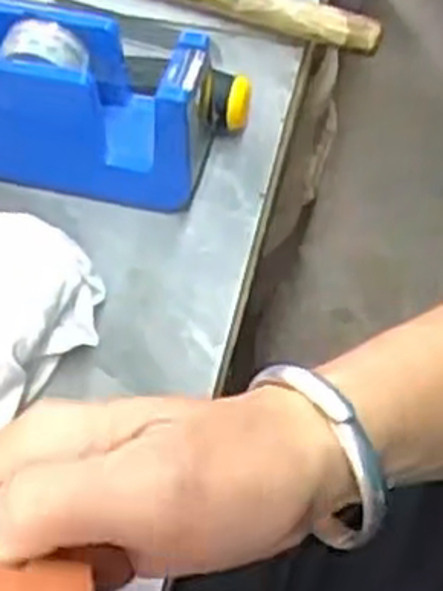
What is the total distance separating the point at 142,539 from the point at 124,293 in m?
0.208

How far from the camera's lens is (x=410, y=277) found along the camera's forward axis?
4.789 feet

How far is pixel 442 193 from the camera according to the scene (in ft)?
4.695

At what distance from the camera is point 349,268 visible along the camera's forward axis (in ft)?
4.733

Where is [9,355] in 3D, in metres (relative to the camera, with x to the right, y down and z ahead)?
(-0.083, 0.023, 0.410)

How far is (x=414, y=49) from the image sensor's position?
1411 mm

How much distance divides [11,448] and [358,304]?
3.914ft

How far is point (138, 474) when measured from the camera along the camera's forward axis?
273mm

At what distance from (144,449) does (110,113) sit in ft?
0.749

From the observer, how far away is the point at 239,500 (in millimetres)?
282

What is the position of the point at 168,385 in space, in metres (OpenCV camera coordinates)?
(-0.023, 0.039, 0.455)

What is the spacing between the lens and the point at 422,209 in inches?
56.52

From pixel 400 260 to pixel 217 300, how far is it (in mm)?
1005

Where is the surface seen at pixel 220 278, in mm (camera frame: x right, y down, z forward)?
(0, -8, 483)

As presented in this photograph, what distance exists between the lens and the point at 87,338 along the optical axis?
440 mm

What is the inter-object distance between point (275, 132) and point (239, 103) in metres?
0.037

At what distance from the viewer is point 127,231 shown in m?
0.493
